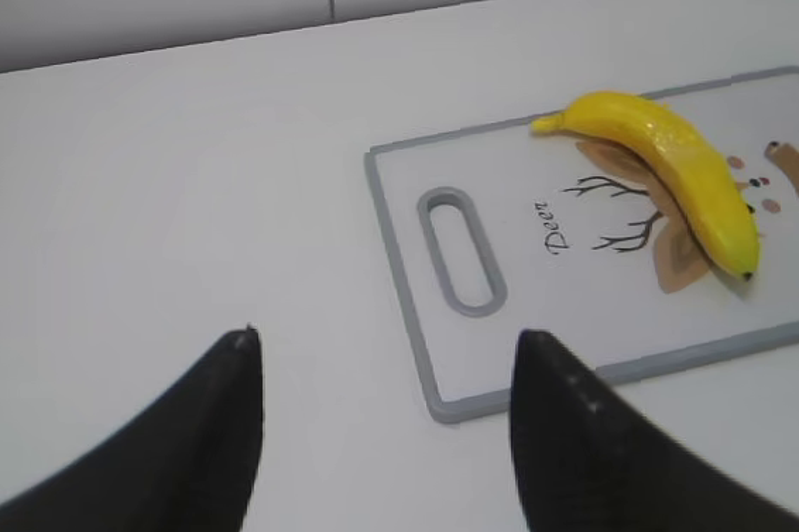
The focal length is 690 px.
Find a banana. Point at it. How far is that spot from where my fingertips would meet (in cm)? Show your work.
Where the fingertips would meet: pixel (386, 387), depth ≈ 12.0 cm
Banana: pixel (634, 122), depth ≈ 49.6 cm
Ahead = object depth − fingertip depth = 49.6 − 12.0 = 37.6 cm
Right of the fingertips ≈ 18.4 cm
Down from the fingertips ≈ -8.8 cm
Total distance = √(ahead² + right² + down²) = √(37.6² + 18.4² + (-8.8)²) = 42.8 cm
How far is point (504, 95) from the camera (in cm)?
58.1
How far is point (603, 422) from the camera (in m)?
0.09
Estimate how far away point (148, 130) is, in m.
0.59
